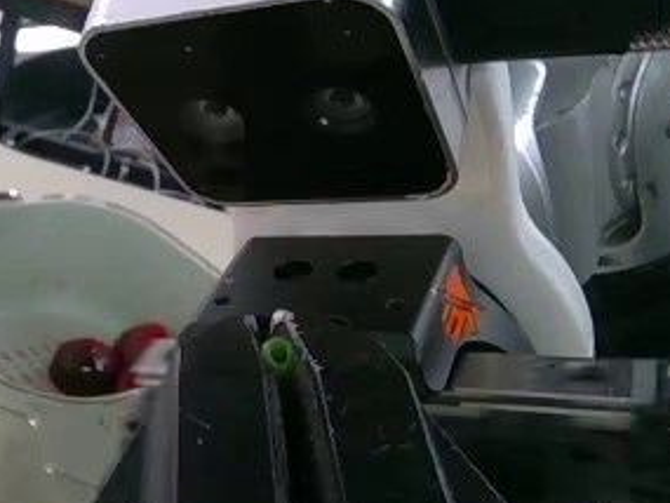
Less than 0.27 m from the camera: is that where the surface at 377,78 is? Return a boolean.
True
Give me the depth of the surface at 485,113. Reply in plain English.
Along the camera's viewing axis, the surface at 485,113 is 0.140 m out.
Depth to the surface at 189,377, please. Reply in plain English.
The estimated depth of the surface at 189,377 from the camera is 0.077 m.
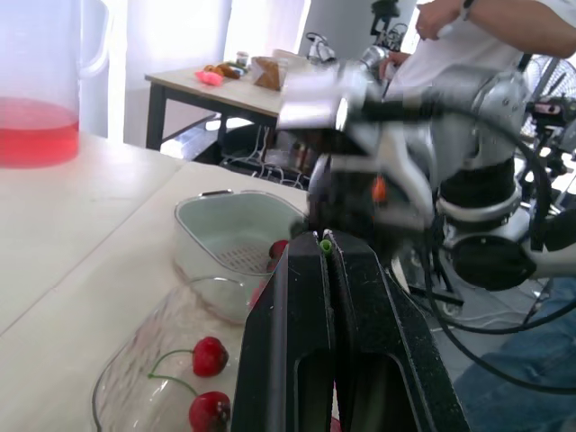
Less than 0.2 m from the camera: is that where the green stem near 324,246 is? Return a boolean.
True
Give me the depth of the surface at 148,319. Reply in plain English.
Along the camera's viewing axis, the surface at 148,319 is 0.316 m out.
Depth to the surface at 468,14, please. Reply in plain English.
The estimated depth of the surface at 468,14 from the camera is 0.843 m.
